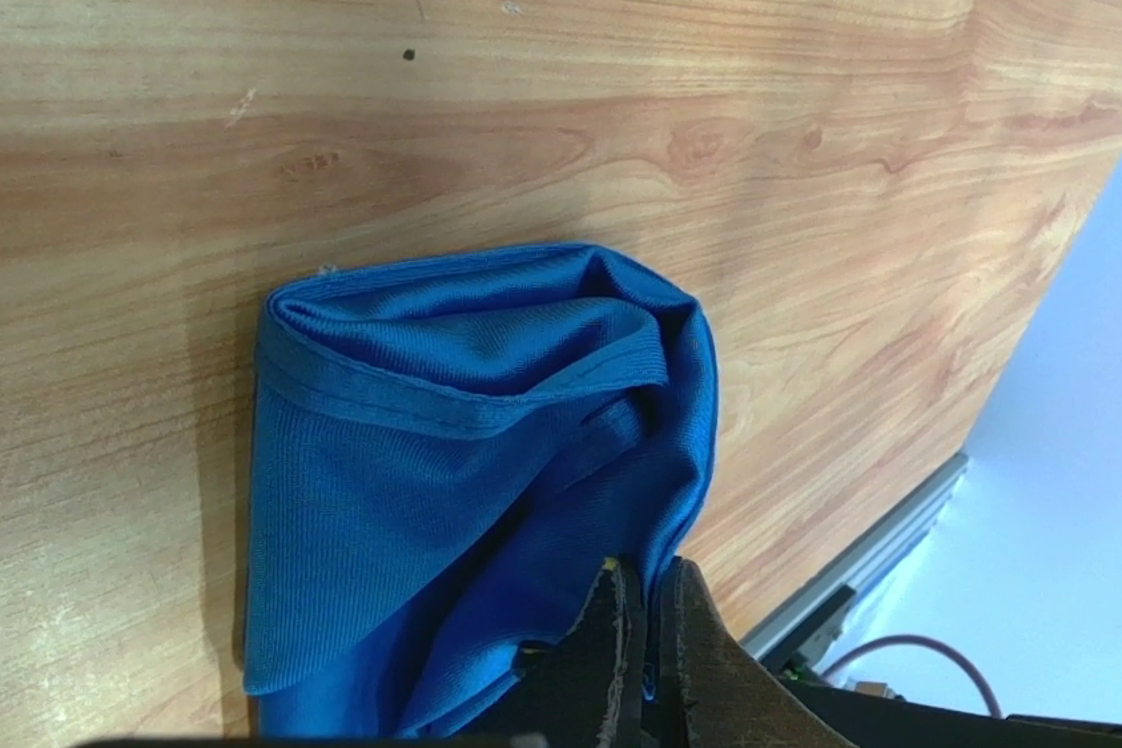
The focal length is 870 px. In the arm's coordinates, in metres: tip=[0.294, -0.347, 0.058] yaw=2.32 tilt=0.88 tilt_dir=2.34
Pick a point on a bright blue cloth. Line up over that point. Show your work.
Bright blue cloth: at (489, 387)
Going straight down, the gripper lands at: (574, 522)
Error right in the picture ≈ -0.007 m
Error up in the picture ≈ 0.032 m
Picture right, in the arm's axes = (cos(yaw), sin(yaw)) = (cos(2.32), sin(2.32)) = (-0.681, 0.732)
Picture up, in the arm's axes = (-sin(yaw), cos(yaw)) = (-0.732, -0.681)
Move = error right × picture right + error up × picture up = -0.007 × (-0.681, 0.732) + 0.032 × (-0.732, -0.681) = (-0.019, -0.027) m
New position = tip + move = (0.294, -0.347) + (-0.019, -0.027) = (0.275, -0.374) m
Distance to move = √((-0.019)² + (-0.027)²) = 0.033 m
Lined up before the move (within 0.02 m)? 0.033 ≥ 0.02, so no
